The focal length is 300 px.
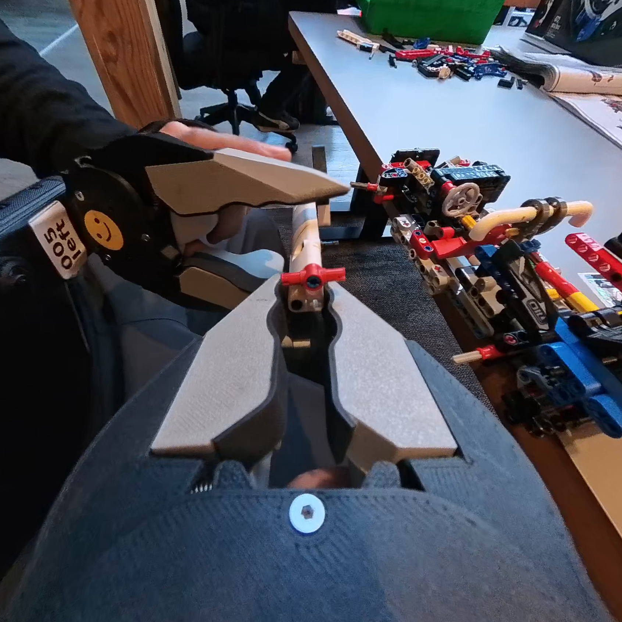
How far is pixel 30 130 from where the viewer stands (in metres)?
0.216

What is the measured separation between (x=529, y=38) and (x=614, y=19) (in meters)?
0.194

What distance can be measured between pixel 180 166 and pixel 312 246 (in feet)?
0.252

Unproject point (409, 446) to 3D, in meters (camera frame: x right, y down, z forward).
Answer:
(0.022, 0.030, 0.065)

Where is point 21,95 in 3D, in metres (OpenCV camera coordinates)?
(-0.210, -0.156, 0.210)

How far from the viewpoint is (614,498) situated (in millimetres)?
138

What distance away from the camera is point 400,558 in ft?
0.148

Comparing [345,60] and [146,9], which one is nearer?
[345,60]

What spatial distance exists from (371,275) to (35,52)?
1.052 metres

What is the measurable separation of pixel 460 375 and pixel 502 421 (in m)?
0.840

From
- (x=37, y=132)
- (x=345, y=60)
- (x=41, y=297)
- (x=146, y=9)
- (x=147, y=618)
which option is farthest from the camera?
(x=146, y=9)

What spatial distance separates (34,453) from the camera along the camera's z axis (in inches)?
6.87

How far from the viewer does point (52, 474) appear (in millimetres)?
186

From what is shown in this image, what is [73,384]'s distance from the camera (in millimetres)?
205

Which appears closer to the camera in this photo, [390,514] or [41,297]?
[390,514]

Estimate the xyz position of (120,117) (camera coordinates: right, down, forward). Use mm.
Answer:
(-604, -613, 927)

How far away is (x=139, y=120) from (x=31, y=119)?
93.2cm

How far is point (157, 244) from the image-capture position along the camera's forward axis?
174 millimetres

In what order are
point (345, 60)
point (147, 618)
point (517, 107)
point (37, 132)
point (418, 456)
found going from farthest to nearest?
point (345, 60) → point (517, 107) → point (37, 132) → point (418, 456) → point (147, 618)

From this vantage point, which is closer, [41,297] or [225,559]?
[225,559]

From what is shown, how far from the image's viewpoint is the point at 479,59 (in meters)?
0.595

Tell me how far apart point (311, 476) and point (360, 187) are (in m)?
0.218

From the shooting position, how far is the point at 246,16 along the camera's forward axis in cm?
113.2
